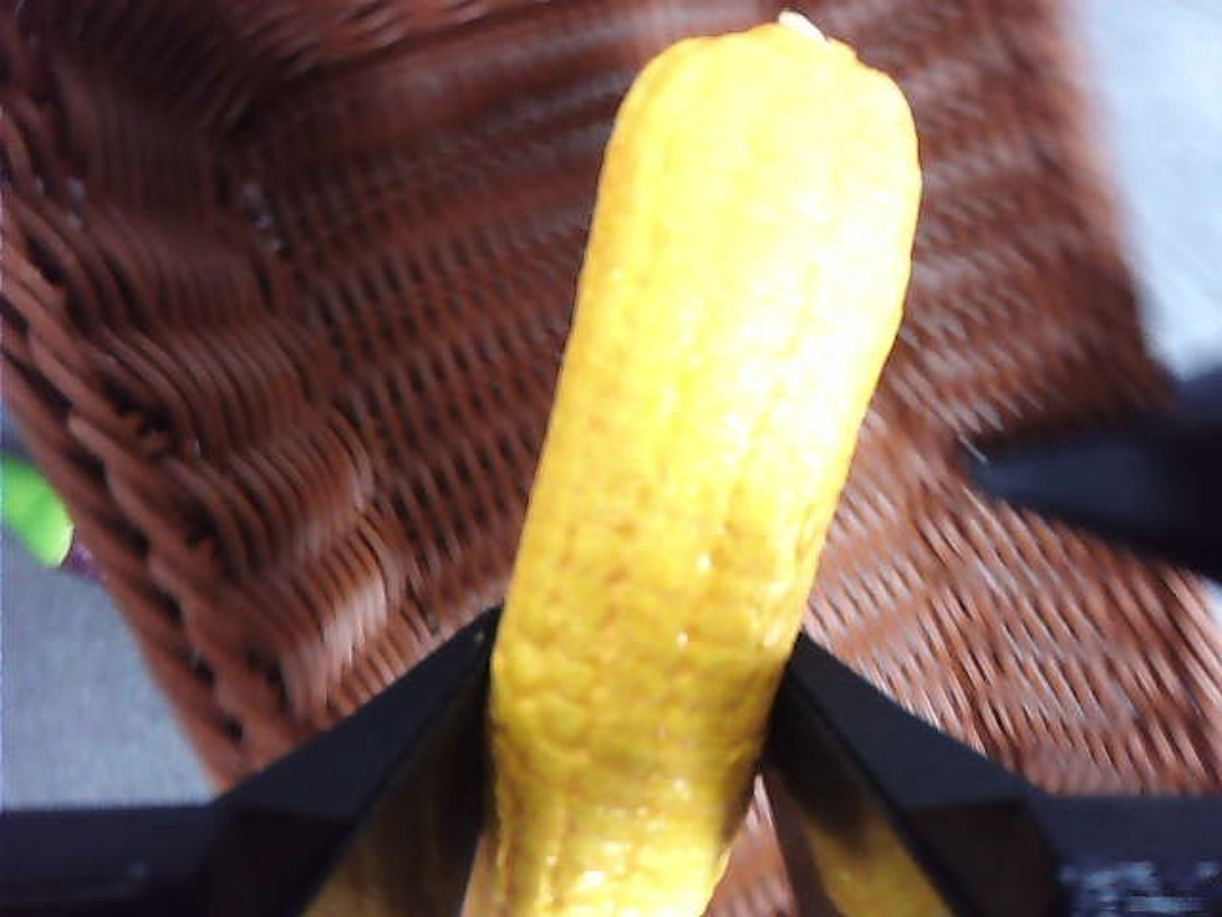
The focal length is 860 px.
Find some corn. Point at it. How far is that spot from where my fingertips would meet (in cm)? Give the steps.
Where the fingertips would meet: pixel (624, 634), depth ≈ 13.3 cm
Corn: pixel (745, 276), depth ≈ 10.1 cm
Ahead = object depth − fingertip depth = 10.1 − 13.3 = -3.2 cm
Right of the fingertips ≈ 1.4 cm
Down from the fingertips ≈ -4.8 cm
Distance = √(ahead² + right² + down²) = √((-3.2)² + 1.4² + (-4.8)²) = 5.9 cm
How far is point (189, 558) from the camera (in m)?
0.171
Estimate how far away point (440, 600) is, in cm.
24.0
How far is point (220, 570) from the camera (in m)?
0.177
